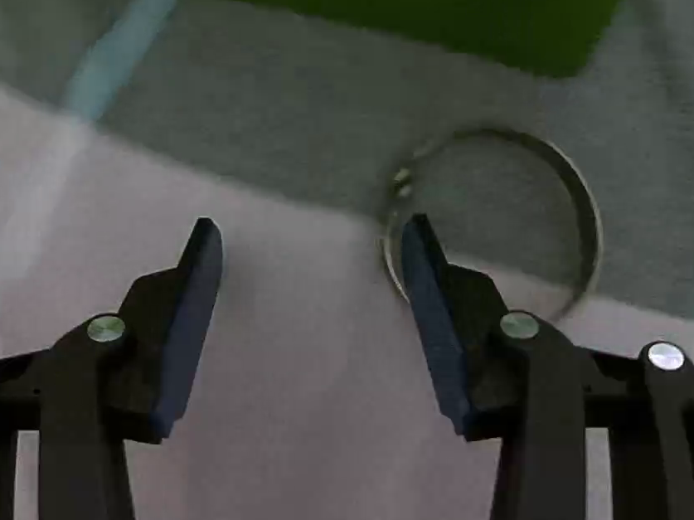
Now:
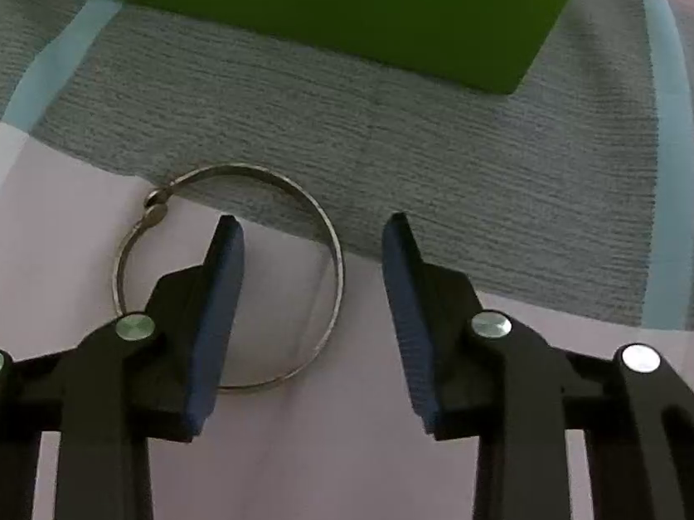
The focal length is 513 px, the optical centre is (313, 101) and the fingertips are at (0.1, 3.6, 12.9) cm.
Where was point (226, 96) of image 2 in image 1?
[287, 84]
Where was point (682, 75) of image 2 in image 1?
out of view
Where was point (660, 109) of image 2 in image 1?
out of view
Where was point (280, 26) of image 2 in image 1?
[340, 11]
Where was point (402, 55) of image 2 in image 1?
[467, 40]
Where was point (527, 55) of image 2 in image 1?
[590, 39]
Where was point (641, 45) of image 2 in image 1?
out of view
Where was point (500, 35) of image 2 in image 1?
[567, 21]
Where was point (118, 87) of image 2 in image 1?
[179, 76]
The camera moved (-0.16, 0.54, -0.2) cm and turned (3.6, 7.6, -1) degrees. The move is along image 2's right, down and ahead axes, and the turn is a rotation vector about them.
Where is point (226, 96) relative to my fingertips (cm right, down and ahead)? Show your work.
Match in image 1: (287, 84)
Lens distortion: small
Corrected for the turn = (287, 84) rotated by (-3.6, -7.6, 1) degrees = (218, 115)
Parallax in y = 115 − 96 = 19 px
Pixels from centre = 115 − 101 = 14 px
Depth = (focal length × move down − pixels from centre × move ahead) ÷ parallax = (513 × 0.54 − 14 × (-0.2)) ÷ 19 = (277.02 − (-2.8)) ÷ 19 = 279.82 ÷ 19 = 14.7 cm
Right of the camera = (x − centre x) × depth ÷ focal length = (226 − 313) × 14.7 ÷ 513 = -2.5 cm
Down from the camera = (y − centre y) × depth ÷ focal length = (96 − 101) × 14.7 ÷ 513 = -0.1 cm
Offset = (right, down, depth) − fingertips = (-2.5, -0.1, 14.7) − (0.1, 3.6, 12.9) = (-2.6, -3.7, 1.8) cm
Would closing now pinch that exact spot? no
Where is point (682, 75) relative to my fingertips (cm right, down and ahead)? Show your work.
Match in image 1: out of view, so can't triangulate
Estimated depth ≈ 15.3 cm
Right of the camera ≈ 13.6 cm
Down from the camera ≈ -1.0 cm
Offset = (right, down, depth) − fingertips = (13.6, -1.0, 15.3) − (0.1, 3.6, 12.9) = (13.5, -4.6, 2.4) cm
Would closing now pinch that exact spot? no
